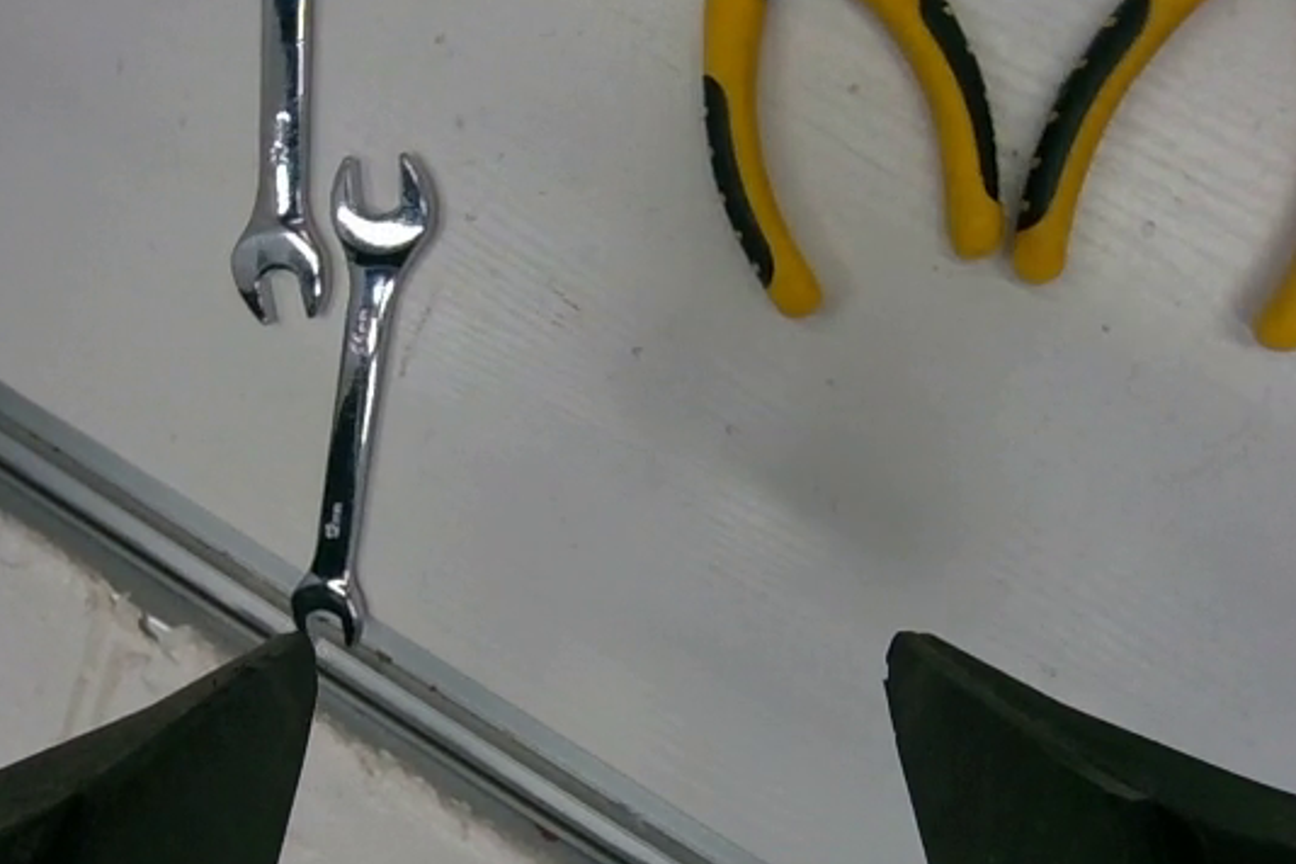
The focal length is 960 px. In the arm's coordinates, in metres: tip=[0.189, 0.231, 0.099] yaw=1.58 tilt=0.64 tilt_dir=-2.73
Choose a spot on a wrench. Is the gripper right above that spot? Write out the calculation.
Wrench: at (384, 246)
Going straight down, the gripper lands at: (717, 489)
Error right in the picture ≈ -0.091 m
Error up in the picture ≈ 0.063 m
Picture right, in the arm's axes = (cos(yaw), sin(yaw)) = (cos(1.58), sin(1.58)) = (-0.009, 1.000)
Picture up, in the arm's axes = (-sin(yaw), cos(yaw)) = (-1.000, -0.009)
Move = error right · picture right + error up · picture up = -0.091 · (-0.009, 1.000) + 0.063 · (-1.000, -0.009) = (-0.062, -0.092) m
Goal = tip + move = (0.189, 0.231) + (-0.062, -0.092) = (0.127, 0.139) m
Length of the move = √((-0.062)² + (-0.092)²) = 0.111 m
Lined up (within 0.02 m)? 0.111 ≥ 0.02, so no
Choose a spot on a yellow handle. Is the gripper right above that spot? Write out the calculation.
Yellow handle: at (1086, 83)
Going straight down, the gripper lands at: (717, 489)
Error right in the picture ≈ 0.078 m
Error up in the picture ≈ 0.094 m
Picture right, in the arm's axes = (cos(yaw), sin(yaw)) = (cos(1.58), sin(1.58)) = (-0.009, 1.000)
Picture up, in the arm's axes = (-sin(yaw), cos(yaw)) = (-1.000, -0.009)
Move = error right · picture right + error up · picture up = 0.078 · (-0.009, 1.000) + 0.094 · (-1.000, -0.009) = (-0.095, 0.077) m
Goal = tip + move = (0.189, 0.231) + (-0.095, 0.077) = (0.094, 0.308) m
Length of the move = √((-0.095)² + 0.077²) = 0.122 m
Lined up (within 0.02 m)? 0.122 ≥ 0.02, so no
